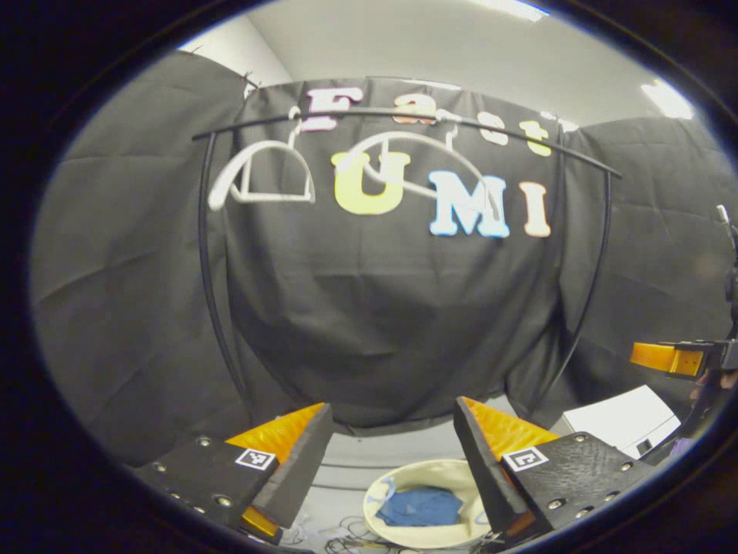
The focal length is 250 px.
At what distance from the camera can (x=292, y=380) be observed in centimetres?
112.7

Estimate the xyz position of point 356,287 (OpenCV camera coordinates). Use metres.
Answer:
(-0.052, 0.048, 0.993)

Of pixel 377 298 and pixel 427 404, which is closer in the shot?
pixel 377 298

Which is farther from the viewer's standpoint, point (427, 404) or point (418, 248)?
point (427, 404)

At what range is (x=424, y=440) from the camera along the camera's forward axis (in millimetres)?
1035

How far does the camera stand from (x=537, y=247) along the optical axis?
98.5 centimetres

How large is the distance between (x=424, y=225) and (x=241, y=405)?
131.7 centimetres

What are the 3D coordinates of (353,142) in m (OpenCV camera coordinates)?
(-0.080, -0.658, 0.917)

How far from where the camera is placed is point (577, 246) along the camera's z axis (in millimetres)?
810

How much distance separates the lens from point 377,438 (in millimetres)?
1088

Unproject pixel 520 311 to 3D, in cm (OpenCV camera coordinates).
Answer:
(77.6, 20.1, 108.6)

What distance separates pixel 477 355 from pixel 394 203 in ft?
3.088

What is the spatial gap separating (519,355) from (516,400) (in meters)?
0.381

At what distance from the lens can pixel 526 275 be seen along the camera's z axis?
1.026 metres

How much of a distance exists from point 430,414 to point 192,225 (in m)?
1.643

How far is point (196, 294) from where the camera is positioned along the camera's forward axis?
83.9 cm

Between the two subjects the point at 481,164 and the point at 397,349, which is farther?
the point at 397,349

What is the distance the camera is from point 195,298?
833mm

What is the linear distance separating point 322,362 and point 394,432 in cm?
64.0

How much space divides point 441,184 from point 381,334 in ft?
2.536

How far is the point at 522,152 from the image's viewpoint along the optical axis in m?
0.832
